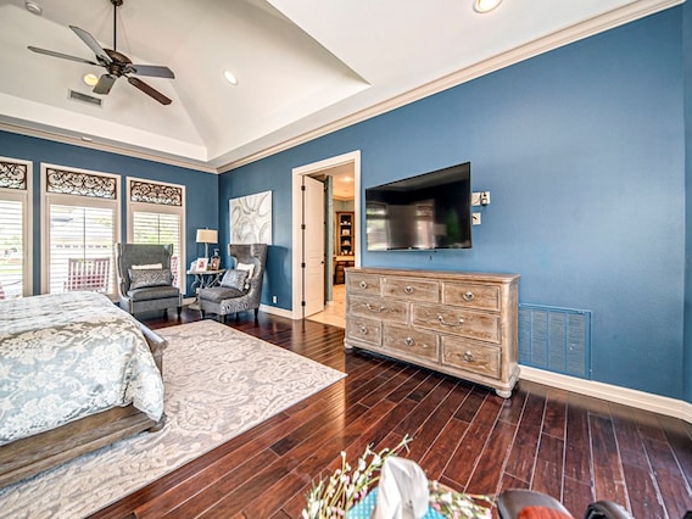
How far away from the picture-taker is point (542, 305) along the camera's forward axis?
243cm

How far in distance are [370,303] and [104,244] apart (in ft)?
16.0

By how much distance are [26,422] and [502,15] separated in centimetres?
389

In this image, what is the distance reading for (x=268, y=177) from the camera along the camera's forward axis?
5.09 m

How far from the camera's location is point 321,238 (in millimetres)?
5136

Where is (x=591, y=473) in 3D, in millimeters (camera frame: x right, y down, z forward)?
(1269, 1106, 1462)

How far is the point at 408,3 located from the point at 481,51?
851 mm

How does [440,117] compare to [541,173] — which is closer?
[541,173]

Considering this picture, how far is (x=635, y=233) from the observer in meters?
2.07

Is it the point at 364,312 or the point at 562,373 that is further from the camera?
the point at 364,312

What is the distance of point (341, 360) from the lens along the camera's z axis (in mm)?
2961

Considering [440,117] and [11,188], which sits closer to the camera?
[440,117]

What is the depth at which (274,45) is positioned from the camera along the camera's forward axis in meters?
3.30

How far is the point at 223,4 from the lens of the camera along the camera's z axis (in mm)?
3114

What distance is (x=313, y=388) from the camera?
2.34 m

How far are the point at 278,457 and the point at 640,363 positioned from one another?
2584 millimetres

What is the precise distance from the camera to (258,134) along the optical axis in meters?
4.39

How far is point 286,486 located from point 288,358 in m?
1.58

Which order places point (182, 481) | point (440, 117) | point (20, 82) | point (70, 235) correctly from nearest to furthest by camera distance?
point (182, 481), point (440, 117), point (20, 82), point (70, 235)

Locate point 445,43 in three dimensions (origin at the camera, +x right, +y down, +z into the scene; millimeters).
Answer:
(844, -1842, 2405)

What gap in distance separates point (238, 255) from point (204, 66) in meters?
2.87

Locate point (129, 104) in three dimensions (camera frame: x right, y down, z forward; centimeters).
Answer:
(-346, -248, 451)

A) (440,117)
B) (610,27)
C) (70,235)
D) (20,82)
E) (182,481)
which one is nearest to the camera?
(182,481)
